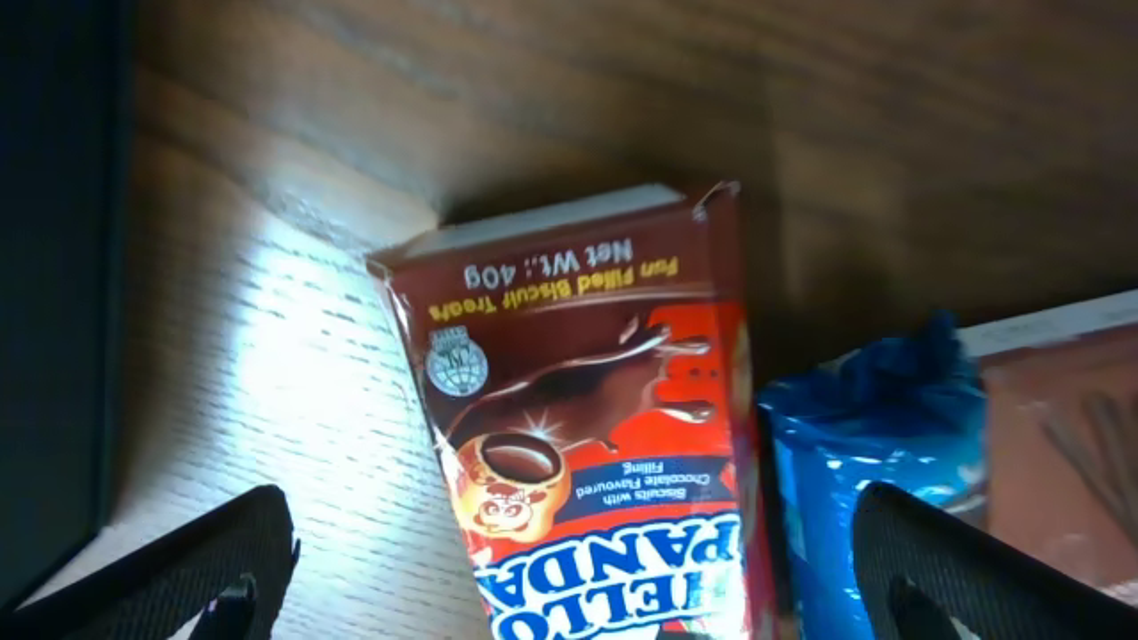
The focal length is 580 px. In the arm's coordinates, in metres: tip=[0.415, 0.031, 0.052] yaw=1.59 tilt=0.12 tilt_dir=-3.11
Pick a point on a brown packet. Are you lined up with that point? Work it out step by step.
Brown packet: pixel (1067, 427)
Spot straight below the gripper: (563, 470)
Offset right in the image ≈ 0.111 m
Offset up in the image ≈ 0.001 m
Image right, in the arm's axes = (cos(yaw), sin(yaw)) = (cos(1.59), sin(1.59)) = (-0.019, 1.000)
Image up, in the arm's axes = (-sin(yaw), cos(yaw)) = (-1.000, -0.019)
Move = offset right * image right + offset up * image up = 0.111 * (-0.019, 1.000) + 0.001 * (-1.000, -0.019) = (-0.003, 0.111) m
Target = tip + move = (0.415, 0.031) + (-0.003, 0.111) = (0.412, 0.142) m
Length of the move = sqrt((-0.003)^2 + 0.111^2) = 0.111 m
Lined up (within 0.02 m)? 0.111 >= 0.02, so no
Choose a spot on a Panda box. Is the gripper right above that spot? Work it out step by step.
Panda box: pixel (587, 409)
Spot straight below the gripper: (563, 470)
Offset right in the image ≈ 0.004 m
Offset up in the image ≈ 0.013 m
Image right, in the arm's axes = (cos(yaw), sin(yaw)) = (cos(1.59), sin(1.59)) = (-0.019, 1.000)
Image up, in the arm's axes = (-sin(yaw), cos(yaw)) = (-1.000, -0.019)
Move = offset right * image right + offset up * image up = 0.004 * (-0.019, 1.000) + 0.013 * (-1.000, -0.019) = (-0.013, 0.004) m
Target = tip + move = (0.415, 0.031) + (-0.013, 0.004) = (0.402, 0.035) m
Length of the move = sqrt((-0.013)^2 + 0.004^2) = 0.014 m
Lined up (within 0.02 m)? 0.014 < 0.02, so yes
